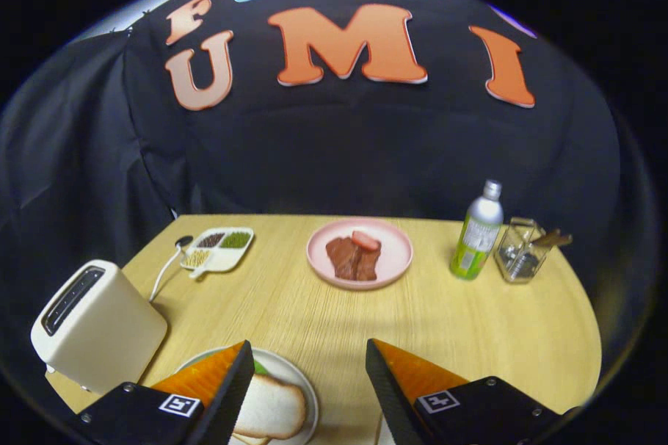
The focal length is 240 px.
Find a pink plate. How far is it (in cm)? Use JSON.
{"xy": [394, 258], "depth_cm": 44.4}
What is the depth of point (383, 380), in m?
0.098
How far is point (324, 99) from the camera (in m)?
0.470
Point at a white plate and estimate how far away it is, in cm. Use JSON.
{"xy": [303, 385], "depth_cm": 23.7}
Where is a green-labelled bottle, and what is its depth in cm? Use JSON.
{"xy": [478, 231], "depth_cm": 30.3}
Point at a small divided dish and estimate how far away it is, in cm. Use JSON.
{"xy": [219, 248], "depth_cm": 52.5}
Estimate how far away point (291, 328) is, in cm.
34.1
